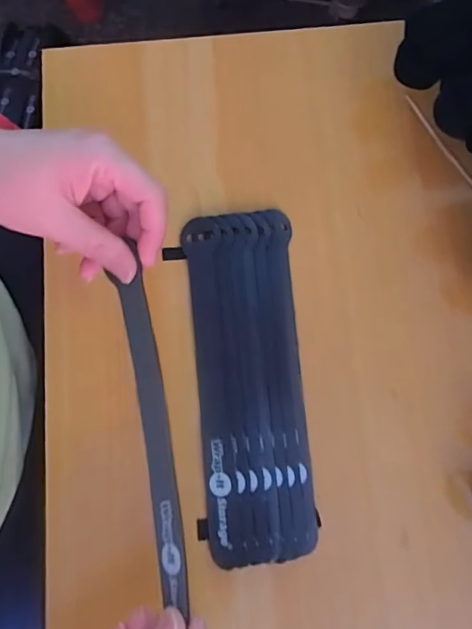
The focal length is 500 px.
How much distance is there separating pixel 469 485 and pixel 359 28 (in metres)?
0.32

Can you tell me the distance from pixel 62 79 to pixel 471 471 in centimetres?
38.7

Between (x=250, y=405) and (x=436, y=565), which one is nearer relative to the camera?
(x=250, y=405)

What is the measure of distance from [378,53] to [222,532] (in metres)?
0.33

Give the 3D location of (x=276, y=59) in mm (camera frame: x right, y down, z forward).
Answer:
(31, -193, 345)

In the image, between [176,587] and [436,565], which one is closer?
[176,587]

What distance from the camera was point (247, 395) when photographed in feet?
1.07

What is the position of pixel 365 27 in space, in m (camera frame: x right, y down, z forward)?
(0.095, -0.210, 0.330)

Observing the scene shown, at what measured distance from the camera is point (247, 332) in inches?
12.97

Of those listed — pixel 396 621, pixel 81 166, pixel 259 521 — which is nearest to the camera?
pixel 81 166

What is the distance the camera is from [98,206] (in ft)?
0.93

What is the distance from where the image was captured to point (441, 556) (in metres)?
0.60

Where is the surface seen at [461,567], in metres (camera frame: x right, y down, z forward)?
(0.232, 0.249, 0.586)

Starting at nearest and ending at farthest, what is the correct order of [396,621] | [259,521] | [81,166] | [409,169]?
[81,166]
[259,521]
[409,169]
[396,621]

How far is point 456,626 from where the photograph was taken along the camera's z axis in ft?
1.82

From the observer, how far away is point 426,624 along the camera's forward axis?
1.862ft

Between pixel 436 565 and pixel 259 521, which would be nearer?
pixel 259 521

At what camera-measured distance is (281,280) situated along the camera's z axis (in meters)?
0.33

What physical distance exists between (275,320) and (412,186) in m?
0.16

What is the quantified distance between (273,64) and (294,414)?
24.8cm

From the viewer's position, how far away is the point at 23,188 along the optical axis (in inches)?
9.78

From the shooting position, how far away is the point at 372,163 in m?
0.39
